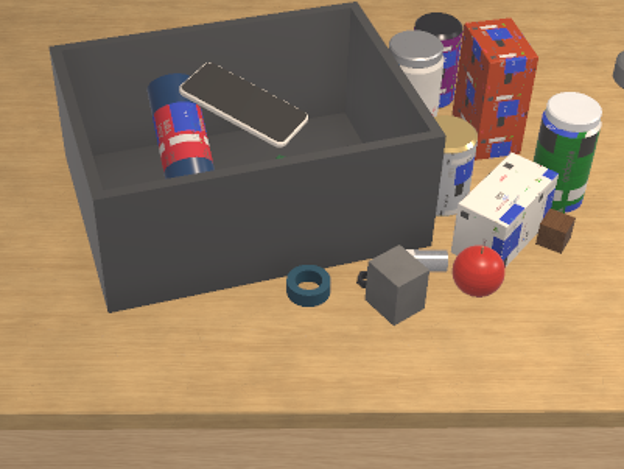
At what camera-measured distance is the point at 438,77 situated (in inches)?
58.21

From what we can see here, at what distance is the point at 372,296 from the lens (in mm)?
1322

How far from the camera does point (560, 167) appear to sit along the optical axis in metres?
1.408

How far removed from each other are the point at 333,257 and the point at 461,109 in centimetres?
32.6

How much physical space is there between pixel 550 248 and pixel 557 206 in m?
0.066

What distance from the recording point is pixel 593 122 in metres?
1.370

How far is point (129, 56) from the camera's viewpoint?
4.722 ft

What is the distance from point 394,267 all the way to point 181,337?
0.828ft

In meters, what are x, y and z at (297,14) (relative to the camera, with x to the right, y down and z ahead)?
(-0.018, -0.282, 1.479)

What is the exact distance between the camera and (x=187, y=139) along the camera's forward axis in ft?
4.484

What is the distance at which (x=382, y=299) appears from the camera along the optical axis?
1308mm

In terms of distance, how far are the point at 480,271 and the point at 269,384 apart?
275 millimetres

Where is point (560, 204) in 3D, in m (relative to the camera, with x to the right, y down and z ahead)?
(0.315, -0.037, 1.446)

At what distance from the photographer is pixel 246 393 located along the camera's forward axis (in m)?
1.232

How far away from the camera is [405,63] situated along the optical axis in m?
1.455

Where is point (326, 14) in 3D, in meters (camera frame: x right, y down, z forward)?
(0.018, -0.284, 1.490)
